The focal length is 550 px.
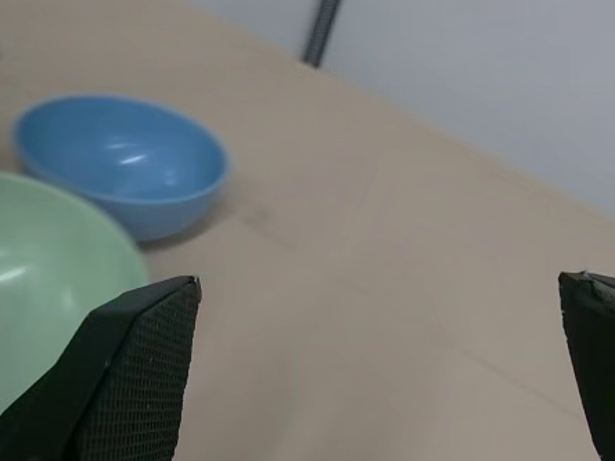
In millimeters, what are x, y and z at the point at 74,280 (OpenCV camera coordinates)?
(-116, 25, 275)

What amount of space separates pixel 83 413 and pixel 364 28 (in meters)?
0.89

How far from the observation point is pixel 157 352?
8.0 cm

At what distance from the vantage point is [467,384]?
0.34 m

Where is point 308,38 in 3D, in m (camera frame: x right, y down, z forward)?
(0.002, -0.317, 0.900)

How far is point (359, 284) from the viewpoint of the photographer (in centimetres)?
38.5

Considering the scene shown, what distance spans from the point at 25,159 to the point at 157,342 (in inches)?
10.31

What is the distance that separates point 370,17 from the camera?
86.5 centimetres

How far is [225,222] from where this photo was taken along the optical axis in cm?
39.0

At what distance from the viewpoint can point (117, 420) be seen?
66mm

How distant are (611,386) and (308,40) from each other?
0.89m

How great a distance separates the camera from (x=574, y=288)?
0.306ft

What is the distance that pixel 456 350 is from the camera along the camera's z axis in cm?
35.9

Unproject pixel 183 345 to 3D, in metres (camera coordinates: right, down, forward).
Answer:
(-0.021, 0.020, 0.094)

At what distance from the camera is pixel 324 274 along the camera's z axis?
0.38 m
